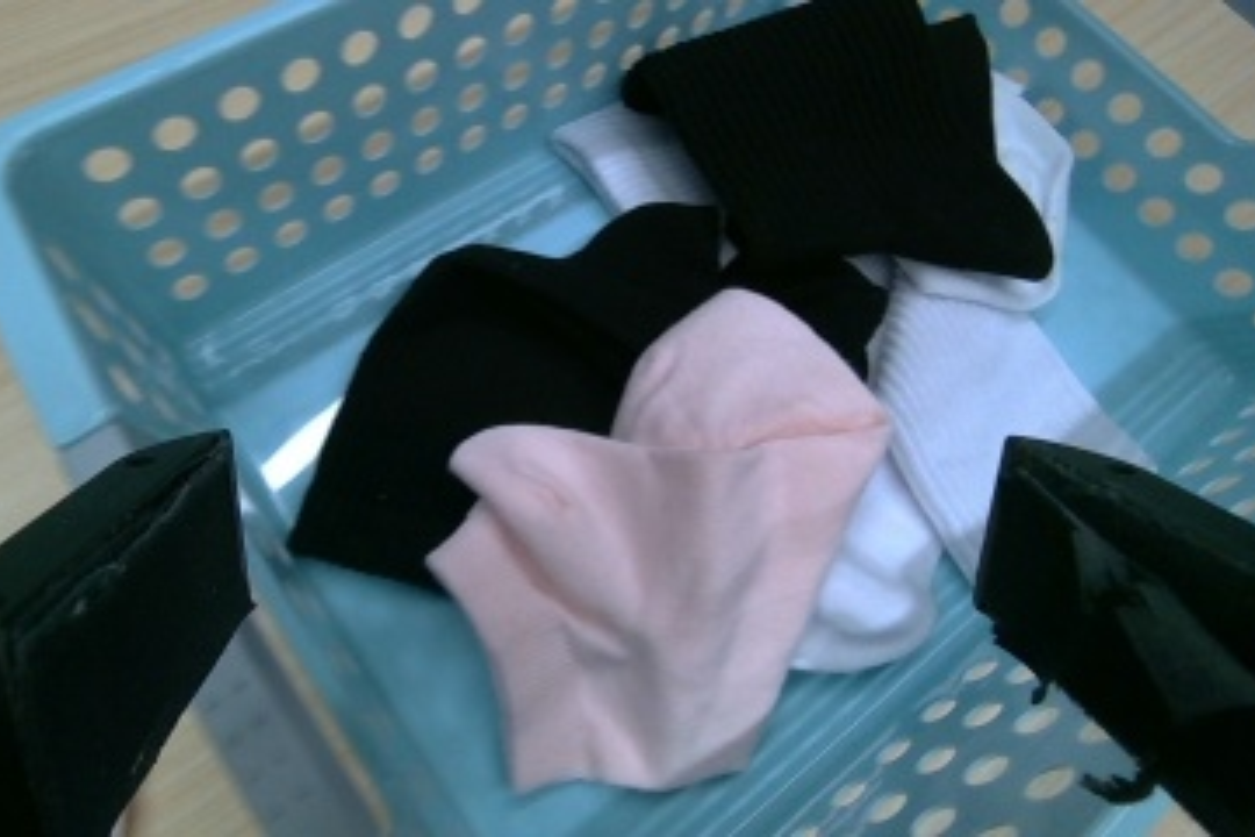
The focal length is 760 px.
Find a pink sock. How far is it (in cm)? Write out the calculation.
Location: (629, 566)
Opposite edges: (492, 669), (884, 441)
Size in pixels = √((884 - 492)² + (669 - 441)²) = 453 px
True size ≈ 10.8 cm
Distance from the camera = focal length × true size / size in pixels = 760 × 10.8 / 453 = 18.1 cm
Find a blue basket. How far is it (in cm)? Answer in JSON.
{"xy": [203, 214], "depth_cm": 18.2}
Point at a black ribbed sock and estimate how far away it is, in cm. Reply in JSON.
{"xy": [803, 99], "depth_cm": 21.8}
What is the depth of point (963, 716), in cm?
16.8
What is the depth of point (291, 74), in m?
0.167
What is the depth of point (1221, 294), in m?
0.233
